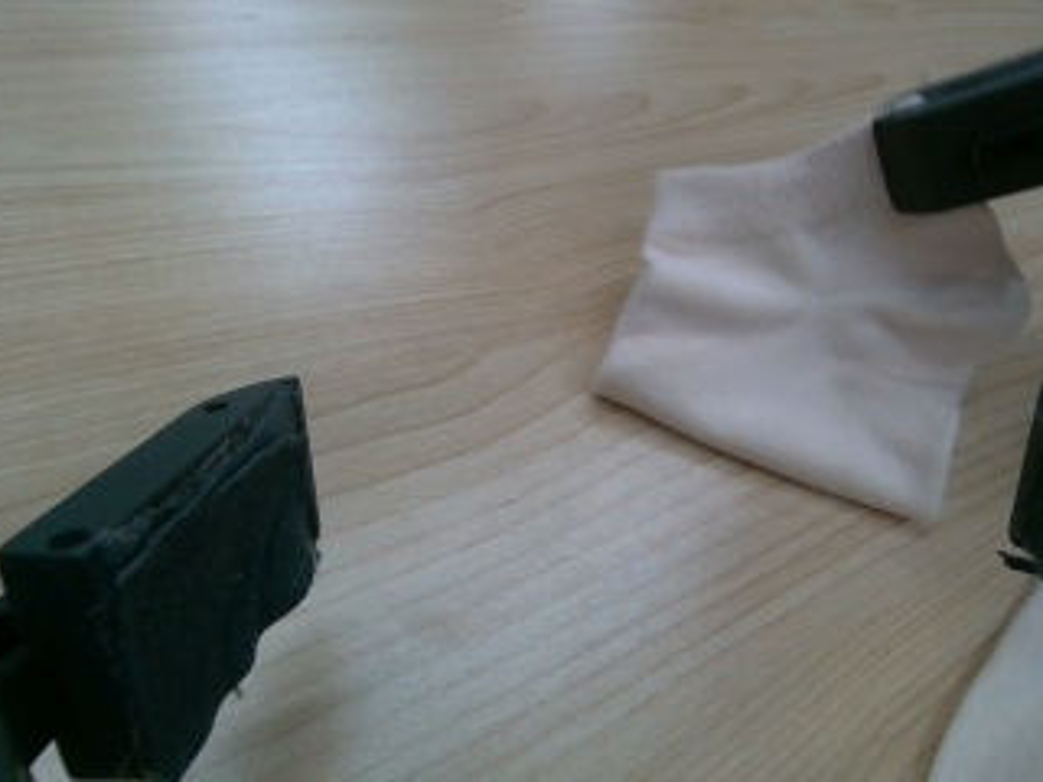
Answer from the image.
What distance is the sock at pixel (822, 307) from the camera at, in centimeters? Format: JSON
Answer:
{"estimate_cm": 16.8}
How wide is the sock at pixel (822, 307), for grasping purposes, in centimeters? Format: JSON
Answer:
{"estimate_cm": 8.5}
